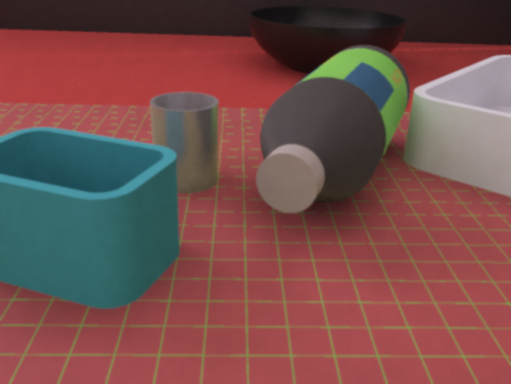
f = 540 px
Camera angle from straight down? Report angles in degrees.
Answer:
64
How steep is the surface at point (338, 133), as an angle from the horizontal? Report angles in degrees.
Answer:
51
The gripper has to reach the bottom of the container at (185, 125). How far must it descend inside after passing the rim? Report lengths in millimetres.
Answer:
48
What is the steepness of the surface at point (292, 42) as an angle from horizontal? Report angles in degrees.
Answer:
72
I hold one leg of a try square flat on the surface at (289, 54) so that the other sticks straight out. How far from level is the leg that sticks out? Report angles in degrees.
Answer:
39
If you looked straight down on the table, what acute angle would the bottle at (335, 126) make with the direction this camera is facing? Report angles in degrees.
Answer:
21
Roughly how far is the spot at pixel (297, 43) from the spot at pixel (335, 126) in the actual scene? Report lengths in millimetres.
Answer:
307
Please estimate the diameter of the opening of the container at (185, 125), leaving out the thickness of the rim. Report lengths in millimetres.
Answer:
36
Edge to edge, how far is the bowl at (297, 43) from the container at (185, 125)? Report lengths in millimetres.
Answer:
250
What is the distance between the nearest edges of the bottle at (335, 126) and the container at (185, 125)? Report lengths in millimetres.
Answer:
26
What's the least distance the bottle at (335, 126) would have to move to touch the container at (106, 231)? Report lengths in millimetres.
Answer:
37
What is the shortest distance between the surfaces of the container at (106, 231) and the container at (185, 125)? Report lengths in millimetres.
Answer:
48
